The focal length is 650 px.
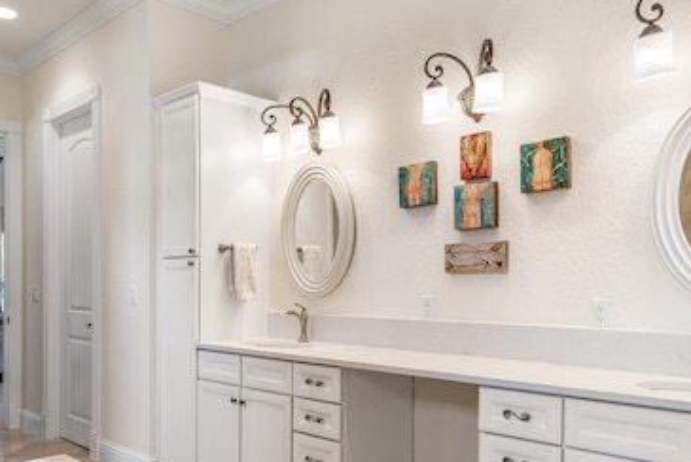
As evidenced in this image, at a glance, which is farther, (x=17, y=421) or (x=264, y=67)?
(x=17, y=421)

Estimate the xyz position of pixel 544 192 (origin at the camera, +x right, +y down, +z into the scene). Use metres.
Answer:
(0.77, -0.14, 2.63)

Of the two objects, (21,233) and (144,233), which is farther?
(21,233)

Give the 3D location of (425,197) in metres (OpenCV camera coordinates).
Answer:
(0.35, -0.14, 2.97)

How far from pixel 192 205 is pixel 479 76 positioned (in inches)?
63.3

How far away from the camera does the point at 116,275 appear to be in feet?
12.7

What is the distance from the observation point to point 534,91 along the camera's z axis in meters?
2.71

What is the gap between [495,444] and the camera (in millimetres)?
2103

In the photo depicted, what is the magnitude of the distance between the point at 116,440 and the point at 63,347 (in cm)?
102

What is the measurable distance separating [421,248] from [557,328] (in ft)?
2.39

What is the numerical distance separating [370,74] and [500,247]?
3.74ft

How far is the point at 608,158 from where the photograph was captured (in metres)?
2.48

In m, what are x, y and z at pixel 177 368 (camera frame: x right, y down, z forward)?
(-0.92, 0.75, 3.40)

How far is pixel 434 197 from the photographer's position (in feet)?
9.67

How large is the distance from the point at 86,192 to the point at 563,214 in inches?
125

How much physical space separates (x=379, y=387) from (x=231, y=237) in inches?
48.9

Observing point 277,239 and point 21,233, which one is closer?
point 277,239

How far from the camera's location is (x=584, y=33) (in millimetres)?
2599

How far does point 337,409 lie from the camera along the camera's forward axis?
2619mm

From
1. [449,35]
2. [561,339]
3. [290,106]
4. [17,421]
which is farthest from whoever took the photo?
[17,421]

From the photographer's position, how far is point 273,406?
286 cm

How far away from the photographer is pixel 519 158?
2726 millimetres

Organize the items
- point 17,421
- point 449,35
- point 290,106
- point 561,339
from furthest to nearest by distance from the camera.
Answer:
point 17,421 → point 290,106 → point 449,35 → point 561,339
